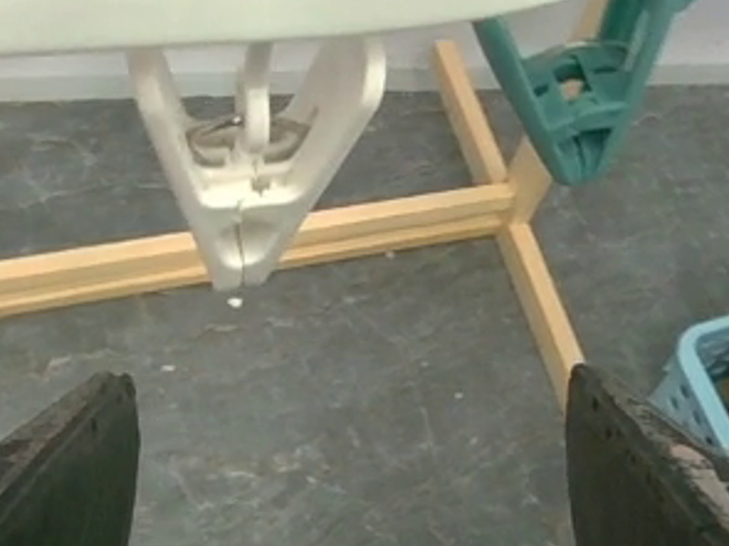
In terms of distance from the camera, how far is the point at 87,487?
0.120 metres

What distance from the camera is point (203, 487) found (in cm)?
55.3

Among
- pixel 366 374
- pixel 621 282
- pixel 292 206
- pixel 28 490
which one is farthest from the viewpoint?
pixel 621 282

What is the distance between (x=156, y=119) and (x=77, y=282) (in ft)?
1.545

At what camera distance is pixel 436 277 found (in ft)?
2.096

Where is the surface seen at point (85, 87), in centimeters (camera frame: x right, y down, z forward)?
(-17.5, -11.6, 66.9)

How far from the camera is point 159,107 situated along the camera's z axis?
0.126 meters

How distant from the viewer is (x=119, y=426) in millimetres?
136

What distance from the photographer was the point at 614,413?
12.2 centimetres

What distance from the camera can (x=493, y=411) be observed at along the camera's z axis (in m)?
0.600

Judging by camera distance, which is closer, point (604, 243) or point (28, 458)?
point (28, 458)

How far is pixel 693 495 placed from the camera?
9.8 centimetres

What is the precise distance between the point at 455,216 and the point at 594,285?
10.2cm

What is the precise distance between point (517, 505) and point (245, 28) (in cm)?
49.8

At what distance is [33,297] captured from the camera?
0.577 metres

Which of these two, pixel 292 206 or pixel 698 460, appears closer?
pixel 698 460

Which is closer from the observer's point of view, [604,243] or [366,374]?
[366,374]

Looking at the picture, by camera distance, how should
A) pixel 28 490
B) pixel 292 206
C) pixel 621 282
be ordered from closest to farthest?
1. pixel 28 490
2. pixel 292 206
3. pixel 621 282

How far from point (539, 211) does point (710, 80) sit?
0.185 metres

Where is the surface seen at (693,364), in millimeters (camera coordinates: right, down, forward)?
(165, 46, 537)

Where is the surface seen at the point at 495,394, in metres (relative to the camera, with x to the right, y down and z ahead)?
(0.074, 0.068, 0.605)

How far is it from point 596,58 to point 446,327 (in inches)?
17.72

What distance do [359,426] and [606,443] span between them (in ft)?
1.529
